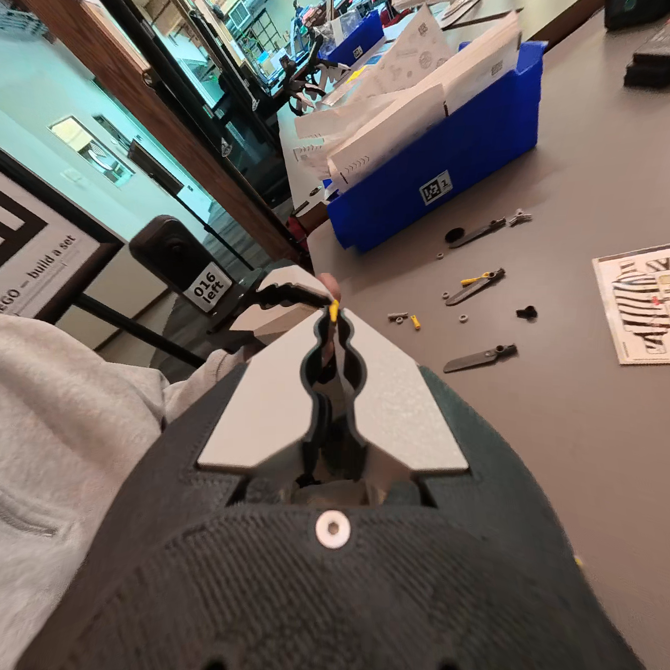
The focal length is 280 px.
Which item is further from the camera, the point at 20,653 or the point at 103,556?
the point at 20,653

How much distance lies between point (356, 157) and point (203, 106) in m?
0.349

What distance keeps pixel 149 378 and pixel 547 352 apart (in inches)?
16.62

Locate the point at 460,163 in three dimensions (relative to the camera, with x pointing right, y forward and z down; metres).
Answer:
(0.164, 0.368, -0.224)

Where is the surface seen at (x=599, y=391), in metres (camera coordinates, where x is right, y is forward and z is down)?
(0.184, 0.196, 0.039)

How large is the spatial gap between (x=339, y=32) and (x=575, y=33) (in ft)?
4.307

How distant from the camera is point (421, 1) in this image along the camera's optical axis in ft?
2.520

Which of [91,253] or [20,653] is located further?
[91,253]

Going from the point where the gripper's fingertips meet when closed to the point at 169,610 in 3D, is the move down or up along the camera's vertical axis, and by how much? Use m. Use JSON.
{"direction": "down", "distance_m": 0.055}

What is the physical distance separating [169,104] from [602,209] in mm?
735

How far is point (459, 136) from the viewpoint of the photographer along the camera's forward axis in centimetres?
34.1

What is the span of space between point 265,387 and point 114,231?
4.169 metres

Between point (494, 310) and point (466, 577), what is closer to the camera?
point (466, 577)

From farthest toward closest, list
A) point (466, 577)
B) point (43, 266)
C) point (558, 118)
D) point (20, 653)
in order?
1. point (43, 266)
2. point (558, 118)
3. point (20, 653)
4. point (466, 577)

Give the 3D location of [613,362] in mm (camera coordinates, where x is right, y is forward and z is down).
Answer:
(198, 200, 20)

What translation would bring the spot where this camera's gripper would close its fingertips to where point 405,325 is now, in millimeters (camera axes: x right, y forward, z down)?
(82, 174, 3)

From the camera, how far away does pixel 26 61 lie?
10.979 ft

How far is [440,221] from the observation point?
15.51 inches

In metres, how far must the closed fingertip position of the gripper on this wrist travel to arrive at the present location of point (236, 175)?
0.661

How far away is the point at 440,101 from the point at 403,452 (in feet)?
1.286

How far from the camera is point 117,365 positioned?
326 millimetres

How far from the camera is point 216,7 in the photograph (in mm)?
4967

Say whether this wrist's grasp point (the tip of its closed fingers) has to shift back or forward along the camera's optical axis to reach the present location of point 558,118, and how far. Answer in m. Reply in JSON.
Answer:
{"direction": "forward", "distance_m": 0.218}

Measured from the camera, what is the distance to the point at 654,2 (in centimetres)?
35.7

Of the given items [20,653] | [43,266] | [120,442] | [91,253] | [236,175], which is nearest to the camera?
[20,653]

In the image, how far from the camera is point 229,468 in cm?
6.4

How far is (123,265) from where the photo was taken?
3.351 meters
